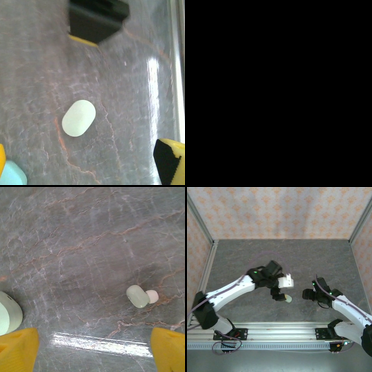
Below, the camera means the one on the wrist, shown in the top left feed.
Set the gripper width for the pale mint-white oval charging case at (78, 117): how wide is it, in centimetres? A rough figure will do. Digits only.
4
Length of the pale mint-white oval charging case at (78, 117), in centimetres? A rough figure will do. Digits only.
6
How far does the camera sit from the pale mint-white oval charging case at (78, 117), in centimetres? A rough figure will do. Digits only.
24
